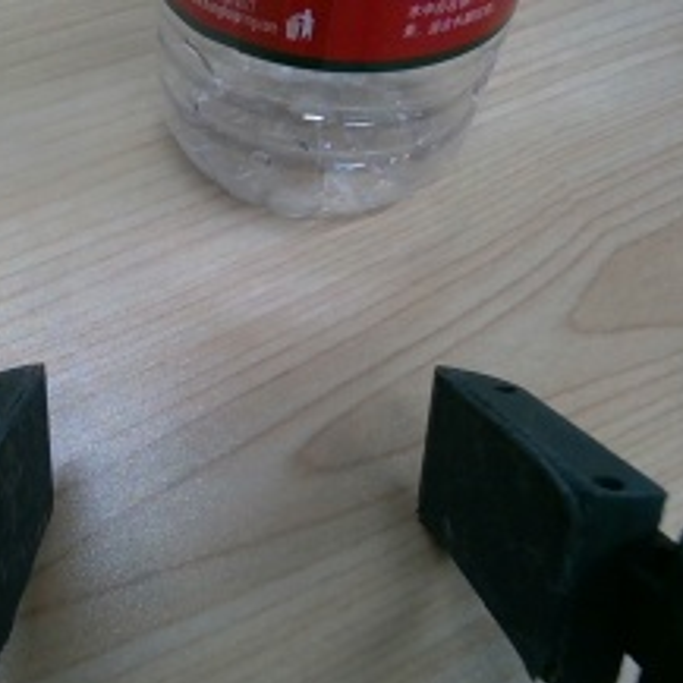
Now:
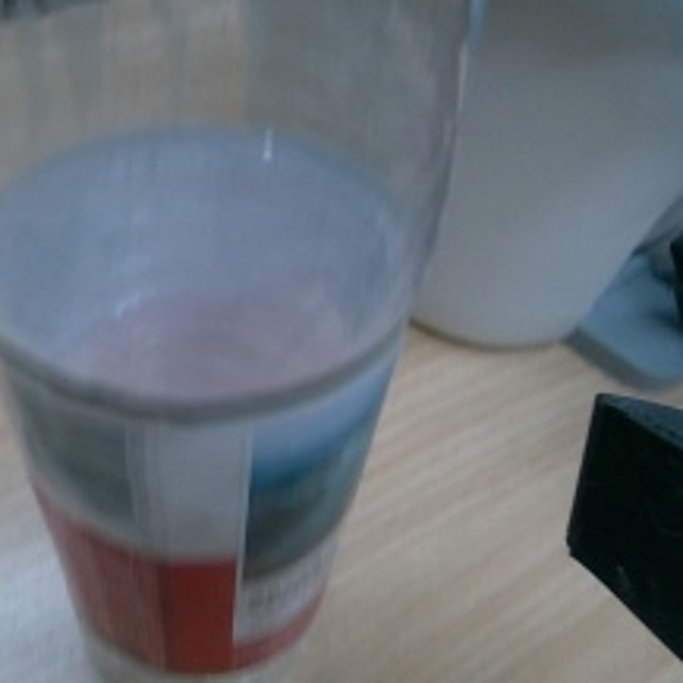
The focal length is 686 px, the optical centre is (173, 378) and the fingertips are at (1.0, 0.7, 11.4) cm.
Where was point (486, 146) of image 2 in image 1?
out of view
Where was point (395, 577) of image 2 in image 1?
[557, 117]
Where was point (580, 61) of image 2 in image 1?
out of view
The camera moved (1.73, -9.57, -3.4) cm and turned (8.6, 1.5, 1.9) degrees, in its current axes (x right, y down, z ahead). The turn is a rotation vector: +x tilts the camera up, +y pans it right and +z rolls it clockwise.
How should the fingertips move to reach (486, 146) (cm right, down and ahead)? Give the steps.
Match in image 1: out of view, so can't triangulate
Depth by eye: about 19.8 cm
Right of the camera = (x - centre x) * depth / focal length = (486 - 173) * 19.8 / 686 = 9.0 cm
Down from the camera = (y - centre y) * depth / focal length = (146 - 378) * 19.8 / 686 = -6.7 cm
Offset = (right, down, depth) - fingertips = (9.0, -6.7, 19.8) - (1.0, 0.7, 11.4) = (8.0, -7.4, 8.4) cm
Between the fingers? no
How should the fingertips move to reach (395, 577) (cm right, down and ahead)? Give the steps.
Match in image 1: (557, 117)
Lens distortion: small
With the camera's turn undone = (557, 117) rotated by (-8.6, -1.5, -1.9) degrees = (511, 221)
Shift in y = 221 - 577 = -356 px
Pixels from centre = 221 - 378 = -157 px
Depth = (focal length * move down - pixels from centre * move ahead) / shift = (686 * (-9.57) - (-157) * (-3.4)) / (-356) = (-6565.02 - 533.8) / (-356) = -7098.82 / (-356) = 19.9 cm
Right of the camera = (x - centre x) * depth / focal length = (395 - 173) * 19.9 / 686 = 6.4 cm
Down from the camera = (y - centre y) * depth / focal length = (577 - 378) * 19.9 / 686 = 5.8 cm
Offset = (right, down, depth) - fingertips = (6.4, 5.8, 19.9) - (1.0, 0.7, 11.4) = (5.4, 5.1, 8.5) cm
Between the fingers? no
